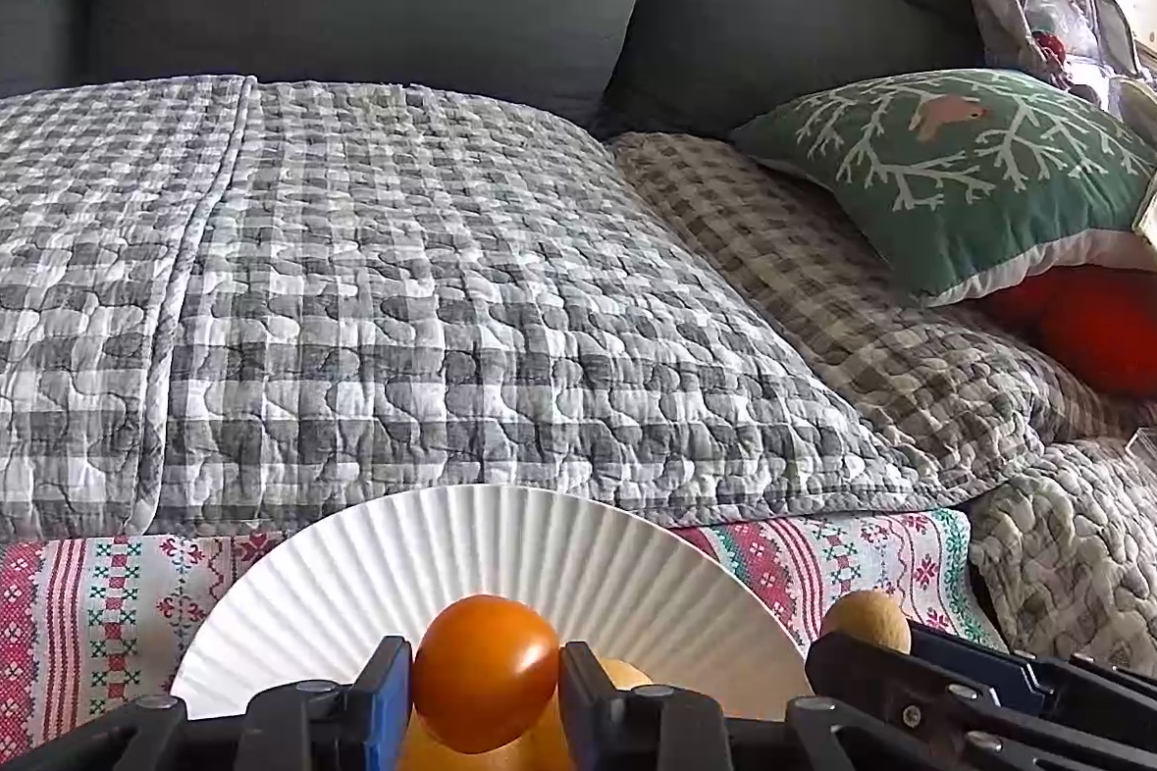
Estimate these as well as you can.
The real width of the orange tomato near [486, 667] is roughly 0.029 m.
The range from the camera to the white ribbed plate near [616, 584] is 0.266 m.
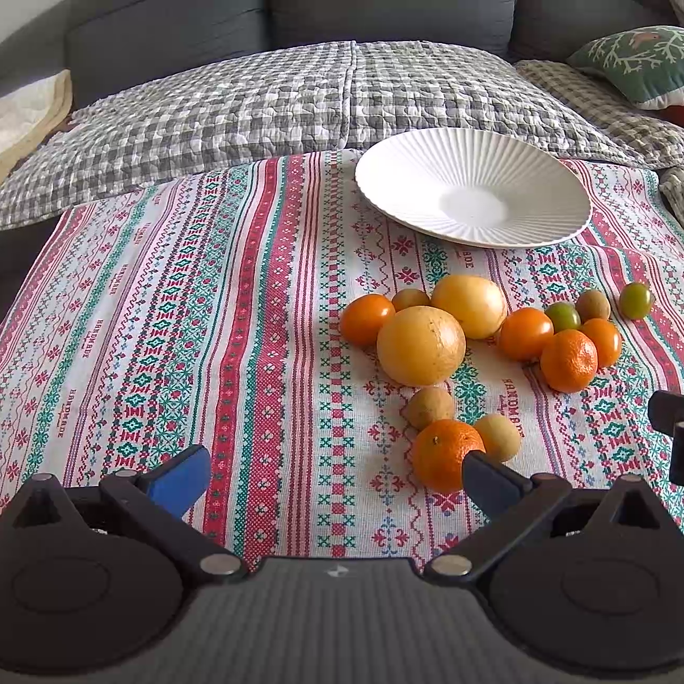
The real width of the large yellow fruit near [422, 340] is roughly 0.050 m.
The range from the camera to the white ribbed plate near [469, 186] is 0.347 m.
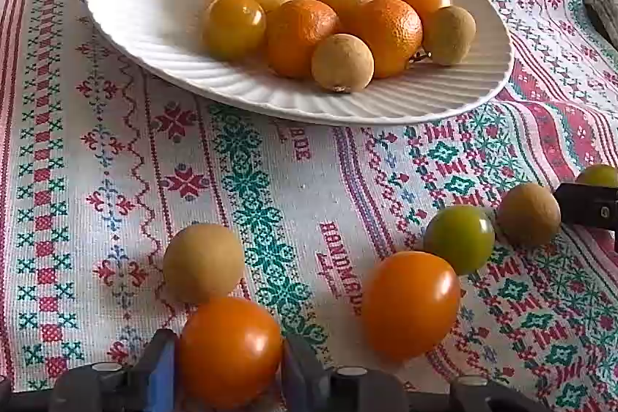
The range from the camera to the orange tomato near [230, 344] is 0.142 m.
